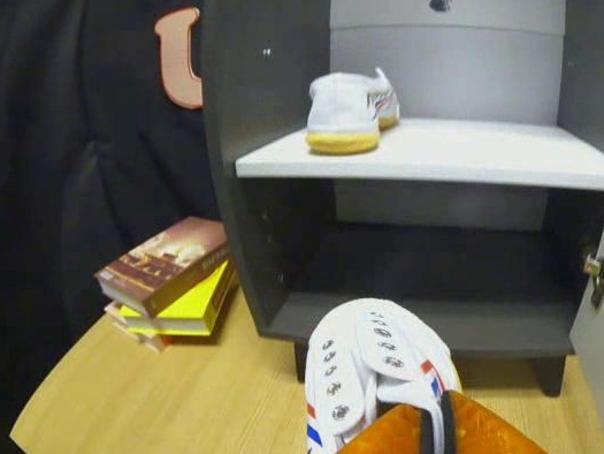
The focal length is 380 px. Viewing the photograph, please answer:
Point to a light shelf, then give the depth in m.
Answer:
(430,156), 0.334 m

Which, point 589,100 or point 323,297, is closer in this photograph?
point 589,100

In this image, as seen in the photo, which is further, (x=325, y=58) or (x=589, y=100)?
(x=325, y=58)

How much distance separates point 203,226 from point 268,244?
364mm

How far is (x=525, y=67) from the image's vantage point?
1.425ft

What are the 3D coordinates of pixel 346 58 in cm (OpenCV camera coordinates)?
(4.9, -29.9, 53.4)

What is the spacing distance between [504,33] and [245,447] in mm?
739

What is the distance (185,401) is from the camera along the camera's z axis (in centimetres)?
49.3

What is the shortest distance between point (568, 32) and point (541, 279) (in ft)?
1.357

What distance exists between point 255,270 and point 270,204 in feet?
0.297

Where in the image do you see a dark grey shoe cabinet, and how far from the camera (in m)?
(246, 40), 0.351 m

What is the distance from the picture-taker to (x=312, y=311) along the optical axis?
0.493 meters

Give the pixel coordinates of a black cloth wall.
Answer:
(39,156)

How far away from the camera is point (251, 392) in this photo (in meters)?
0.498

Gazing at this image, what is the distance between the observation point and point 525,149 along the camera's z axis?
33.5 cm

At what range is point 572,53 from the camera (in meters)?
0.353

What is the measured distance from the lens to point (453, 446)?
0.291 ft

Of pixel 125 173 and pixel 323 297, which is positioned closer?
pixel 323 297

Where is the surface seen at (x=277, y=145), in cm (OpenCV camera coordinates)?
(-3.1, -10.3, 42.0)

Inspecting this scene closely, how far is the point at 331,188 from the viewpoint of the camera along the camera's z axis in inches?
25.76
